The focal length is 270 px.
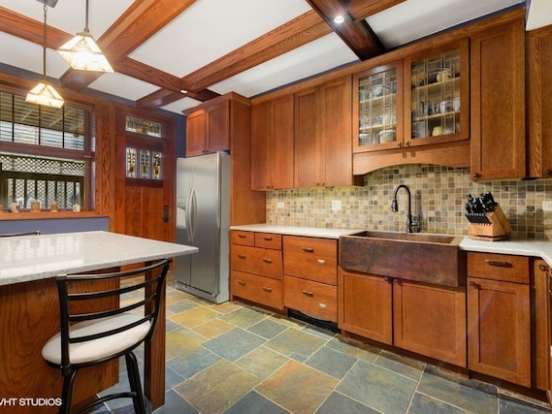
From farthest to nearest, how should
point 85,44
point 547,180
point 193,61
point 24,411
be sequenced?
point 193,61 → point 547,180 → point 85,44 → point 24,411

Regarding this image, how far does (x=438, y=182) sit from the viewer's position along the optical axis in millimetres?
2403

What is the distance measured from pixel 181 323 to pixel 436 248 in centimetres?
236

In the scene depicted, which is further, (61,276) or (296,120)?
(296,120)

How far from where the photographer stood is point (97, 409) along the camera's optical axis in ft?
5.19

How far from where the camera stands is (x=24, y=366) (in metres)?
1.26

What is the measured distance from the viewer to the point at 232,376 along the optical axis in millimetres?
1857

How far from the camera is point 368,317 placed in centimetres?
215

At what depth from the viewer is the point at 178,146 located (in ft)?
16.1

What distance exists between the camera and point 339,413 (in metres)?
1.50

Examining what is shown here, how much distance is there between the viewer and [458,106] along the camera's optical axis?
2.07 meters

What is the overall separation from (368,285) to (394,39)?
2237mm

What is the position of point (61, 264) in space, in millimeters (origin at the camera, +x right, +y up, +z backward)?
(-891, -239, -1181)

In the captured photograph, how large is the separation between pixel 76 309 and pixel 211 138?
256 centimetres

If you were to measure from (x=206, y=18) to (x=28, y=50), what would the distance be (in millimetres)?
2156

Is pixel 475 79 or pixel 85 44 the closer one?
pixel 85 44

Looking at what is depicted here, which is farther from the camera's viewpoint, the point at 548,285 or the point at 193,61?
the point at 193,61

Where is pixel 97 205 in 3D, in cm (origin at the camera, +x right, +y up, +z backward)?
(-253, 3, -401)

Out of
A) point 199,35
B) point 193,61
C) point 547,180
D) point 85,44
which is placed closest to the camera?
point 85,44

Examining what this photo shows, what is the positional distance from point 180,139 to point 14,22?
103 inches

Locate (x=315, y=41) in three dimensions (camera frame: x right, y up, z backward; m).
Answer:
(0.38, 1.57, -2.55)

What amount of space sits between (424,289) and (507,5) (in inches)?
89.0

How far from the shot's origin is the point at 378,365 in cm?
194
